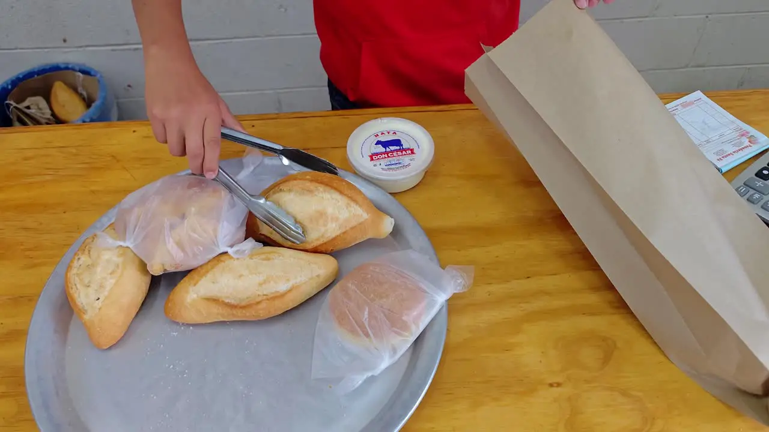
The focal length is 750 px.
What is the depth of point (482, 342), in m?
0.710
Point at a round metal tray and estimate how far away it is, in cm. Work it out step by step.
Pixel: (218, 357)
Edge pixels: (27, 376), (443, 336)
Apparent span = √((443 − 27)² + (376 − 336)²) = 418 px
True span ≈ 37.9 cm
Distance from the camera = focal length × true span / apparent span = 750 × 37.9 / 418 = 68.0 cm
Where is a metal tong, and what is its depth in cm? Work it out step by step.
Pixel: (280, 150)
Edge pixels: (221, 131), (338, 172)
Apparent span = √((338 − 221)² + (172 − 131)²) = 124 px
True span ≈ 13.0 cm
Distance from the camera = focal length × true span / apparent span = 750 × 13.0 / 124 = 78.6 cm
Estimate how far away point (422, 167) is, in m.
0.813
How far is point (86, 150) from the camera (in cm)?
86.7
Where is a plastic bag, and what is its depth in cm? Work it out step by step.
Pixel: (379, 314)
Edge pixels: (310, 374), (471, 267)
Apparent span = √((471 − 310)² + (374 − 267)²) = 193 px
True span ≈ 17.6 cm
Distance from the camera = focal length × true span / apparent span = 750 × 17.6 / 193 = 68.4 cm
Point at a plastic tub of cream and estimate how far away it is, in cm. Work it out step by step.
Pixel: (390, 153)
Edge pixels: (346, 146), (432, 159)
Apparent span = √((432 − 346)² + (159 − 146)²) = 87 px
True span ≈ 9.6 cm
Distance from the camera = focal length × true span / apparent span = 750 × 9.6 / 87 = 82.8 cm
